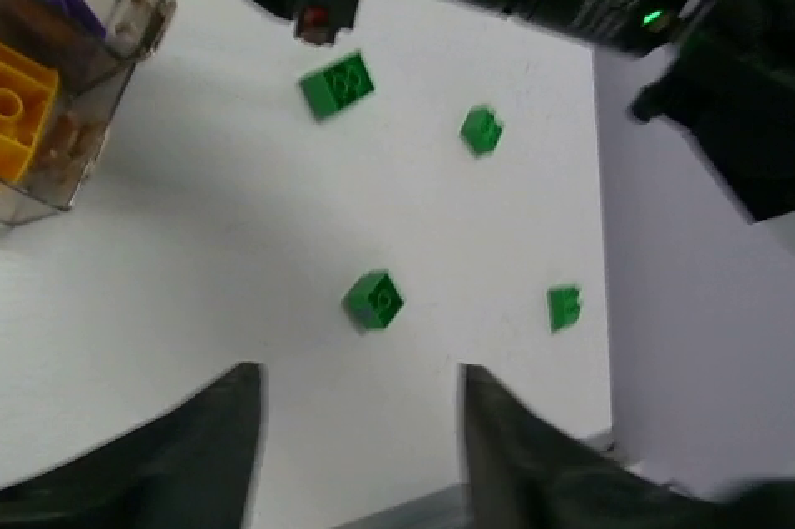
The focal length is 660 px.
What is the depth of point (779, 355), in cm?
73.3
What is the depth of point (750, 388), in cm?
75.2
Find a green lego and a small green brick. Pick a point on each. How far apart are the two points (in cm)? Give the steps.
Green lego: pixel (336, 85), depth ≈ 46.1 cm
Small green brick: pixel (373, 301), depth ≈ 47.7 cm
Gap in the image plane ≈ 15.5 cm
Depth gap = 47.7 - 46.1 = 1.6 cm
Straight-line distance = √(gap in the image plane² + depth gap²) = √(15.5² + 1.6²) = 15.6 cm
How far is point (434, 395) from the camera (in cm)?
55.2
